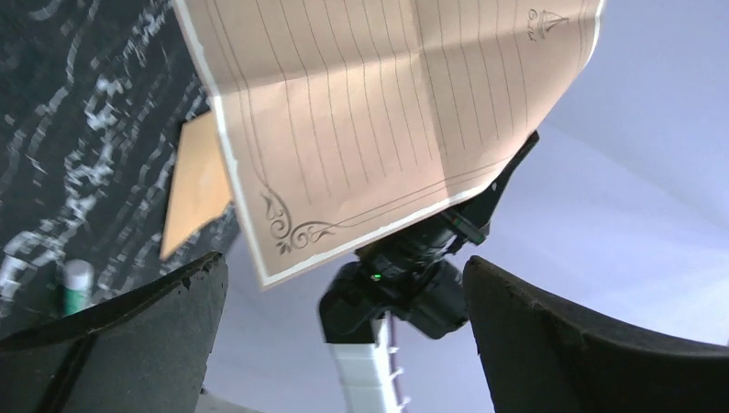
Query: Is it the case that the spot at pixel (61, 271) is closer to the camera than the spot at pixel (281, 169)? Reply YES or NO.
Result: NO
Query: From the camera's point of view, which is nearer: the spot at pixel (100, 371) or the spot at pixel (269, 125)?
Result: spot at pixel (100, 371)
Query: How far is the spot at pixel (642, 373) from where the picture was taken, in metres?
Result: 0.058
Query: Along the optical axis, what's the offset from the spot at pixel (104, 98) to the spot at pixel (290, 302), in metres?
Result: 0.568
